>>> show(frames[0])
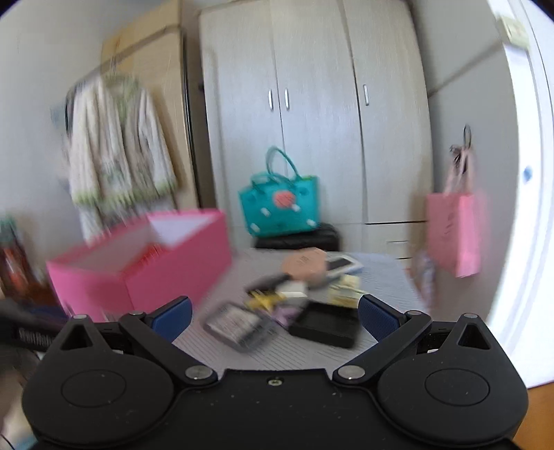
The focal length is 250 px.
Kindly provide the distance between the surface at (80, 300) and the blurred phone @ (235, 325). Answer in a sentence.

As the crow flies, the surface at (80, 300) to the blurred phone @ (235, 325) is 22.6 centimetres.

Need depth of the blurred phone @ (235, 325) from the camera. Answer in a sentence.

The range from the camera to the blurred phone @ (235, 325) is 30.7 centimetres.

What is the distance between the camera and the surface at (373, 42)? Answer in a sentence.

From the viewpoint of this photo, the surface at (373, 42) is 87.7 centimetres away.

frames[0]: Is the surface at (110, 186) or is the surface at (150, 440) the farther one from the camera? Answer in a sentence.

Of the surface at (110, 186) and the surface at (150, 440), the camera is farther from the surface at (110, 186).

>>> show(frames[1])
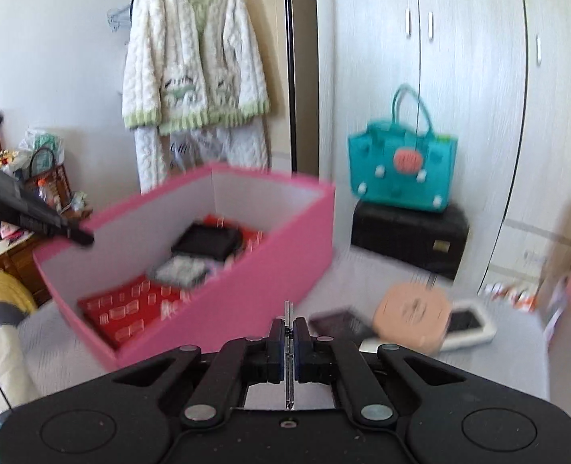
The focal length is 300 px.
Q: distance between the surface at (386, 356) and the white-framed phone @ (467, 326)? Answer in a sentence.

Measured point to point, the surface at (386, 356) and the white-framed phone @ (467, 326) are 25.8 centimetres apart.

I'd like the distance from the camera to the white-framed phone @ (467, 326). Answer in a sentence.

Along the camera's viewing axis, the white-framed phone @ (467, 326) is 26.6 centimetres out.

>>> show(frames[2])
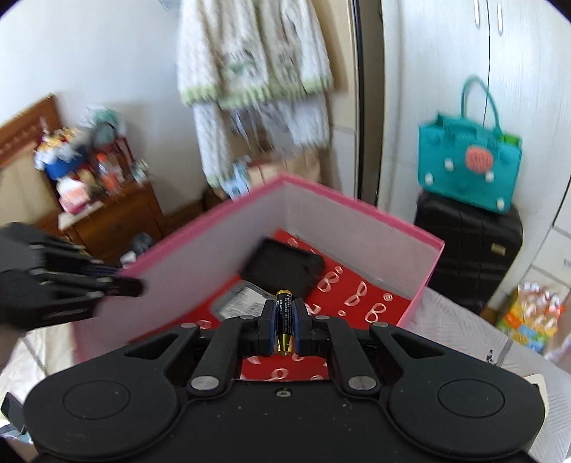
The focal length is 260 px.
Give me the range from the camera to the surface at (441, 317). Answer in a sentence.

The camera sees the surface at (441, 317) at a depth of 26.4 centimetres.

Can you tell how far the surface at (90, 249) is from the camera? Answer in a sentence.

Seen from the camera, the surface at (90, 249) lies at a depth of 93.1 centimetres.

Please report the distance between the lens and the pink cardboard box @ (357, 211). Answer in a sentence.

The depth of the pink cardboard box @ (357, 211) is 26.2 centimetres.

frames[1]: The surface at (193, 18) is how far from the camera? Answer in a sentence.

The distance from the camera to the surface at (193, 18) is 83.7 centimetres.

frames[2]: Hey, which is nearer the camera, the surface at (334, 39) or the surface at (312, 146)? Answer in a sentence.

The surface at (334, 39) and the surface at (312, 146) differ in depth, and the closer of them is the surface at (334, 39).

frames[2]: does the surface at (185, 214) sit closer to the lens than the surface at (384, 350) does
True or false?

false

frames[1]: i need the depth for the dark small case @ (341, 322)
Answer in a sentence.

The dark small case @ (341, 322) is at a depth of 28.5 centimetres.

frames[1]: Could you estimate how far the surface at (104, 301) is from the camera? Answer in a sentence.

The depth of the surface at (104, 301) is 30.1 centimetres.

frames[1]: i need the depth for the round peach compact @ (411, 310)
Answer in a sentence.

The camera sees the round peach compact @ (411, 310) at a depth of 26.2 centimetres.

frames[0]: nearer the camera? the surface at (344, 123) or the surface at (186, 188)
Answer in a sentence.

When the surface at (344, 123) and the surface at (186, 188) are compared by distance to the camera, the closer is the surface at (344, 123).

